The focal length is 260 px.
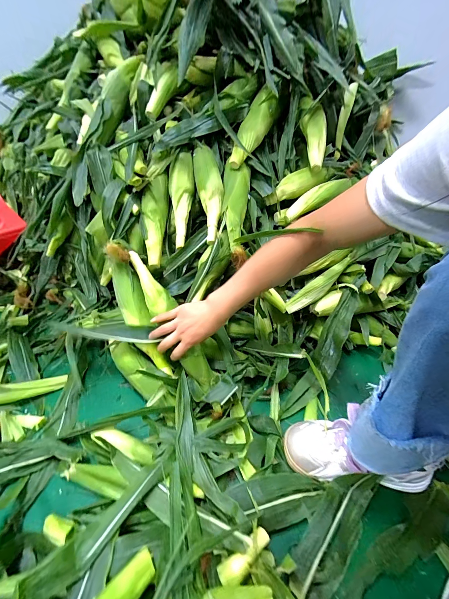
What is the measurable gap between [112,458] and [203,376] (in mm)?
206

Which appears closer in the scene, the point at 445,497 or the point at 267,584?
the point at 267,584

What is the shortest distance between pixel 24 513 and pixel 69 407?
17.4cm

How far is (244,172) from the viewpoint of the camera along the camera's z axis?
58.0 cm

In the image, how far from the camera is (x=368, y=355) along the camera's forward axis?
65.0 cm

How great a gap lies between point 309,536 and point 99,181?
75.2cm

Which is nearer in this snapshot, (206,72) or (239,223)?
(239,223)

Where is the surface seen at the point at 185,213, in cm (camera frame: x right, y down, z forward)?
(-8.4, -18.1, 54.5)

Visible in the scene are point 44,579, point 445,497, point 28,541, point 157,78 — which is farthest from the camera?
point 157,78

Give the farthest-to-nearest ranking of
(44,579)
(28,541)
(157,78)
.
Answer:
1. (157,78)
2. (28,541)
3. (44,579)

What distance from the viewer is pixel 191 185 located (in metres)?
0.578

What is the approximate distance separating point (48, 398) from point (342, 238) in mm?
655

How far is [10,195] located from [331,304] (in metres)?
1.095

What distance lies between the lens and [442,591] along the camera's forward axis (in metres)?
0.346

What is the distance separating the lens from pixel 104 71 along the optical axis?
0.737m

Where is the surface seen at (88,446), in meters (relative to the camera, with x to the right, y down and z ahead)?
(-0.250, 0.270, 0.474)

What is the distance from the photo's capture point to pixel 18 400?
21.32 inches

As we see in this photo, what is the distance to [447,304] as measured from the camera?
0.650 ft

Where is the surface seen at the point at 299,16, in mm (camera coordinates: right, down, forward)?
(175, -661, 601)

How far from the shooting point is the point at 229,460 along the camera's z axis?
1.421 feet

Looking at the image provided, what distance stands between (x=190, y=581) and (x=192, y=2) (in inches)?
36.48

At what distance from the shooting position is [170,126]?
576mm

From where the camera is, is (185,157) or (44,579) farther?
(185,157)
